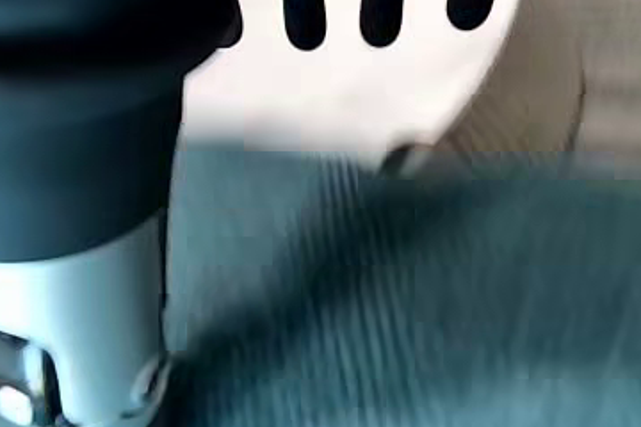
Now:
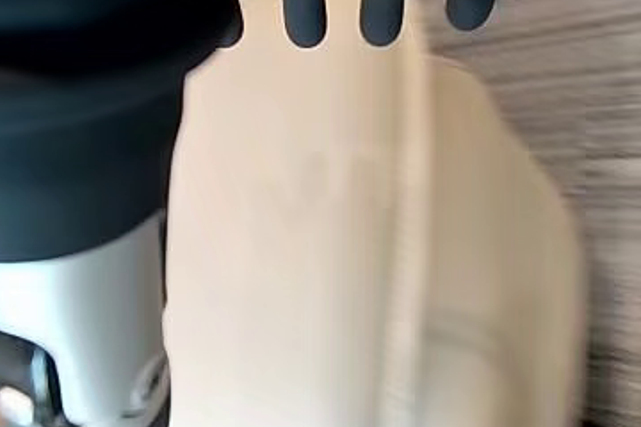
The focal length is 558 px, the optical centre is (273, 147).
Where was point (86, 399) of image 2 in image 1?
on the gripper
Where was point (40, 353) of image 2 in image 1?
on the gripper
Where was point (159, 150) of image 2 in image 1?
on the gripper
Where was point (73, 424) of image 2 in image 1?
on the gripper
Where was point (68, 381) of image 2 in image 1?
on the gripper
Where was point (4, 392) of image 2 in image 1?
on the gripper
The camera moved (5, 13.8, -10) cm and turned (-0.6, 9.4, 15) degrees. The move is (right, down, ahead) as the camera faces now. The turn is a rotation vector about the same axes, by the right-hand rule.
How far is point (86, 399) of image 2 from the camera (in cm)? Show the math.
In image 1: it moves with the camera, so can't triangulate
Depth by eye ≈ 7.7 cm
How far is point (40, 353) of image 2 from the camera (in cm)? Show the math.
In image 1: it moves with the camera, so can't triangulate
Depth by eye ≈ 7.2 cm
